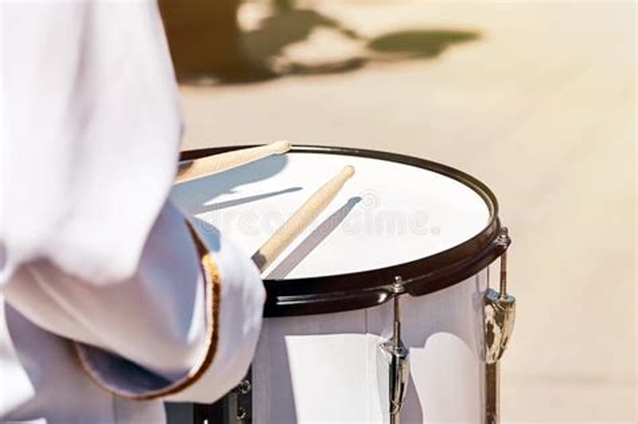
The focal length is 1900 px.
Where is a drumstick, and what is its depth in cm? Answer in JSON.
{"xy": [228, 160], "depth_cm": 193.6}
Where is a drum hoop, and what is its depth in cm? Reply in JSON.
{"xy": [382, 277], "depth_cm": 167.7}
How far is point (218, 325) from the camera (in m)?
1.35
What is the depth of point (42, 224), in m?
1.27
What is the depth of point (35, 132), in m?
1.28
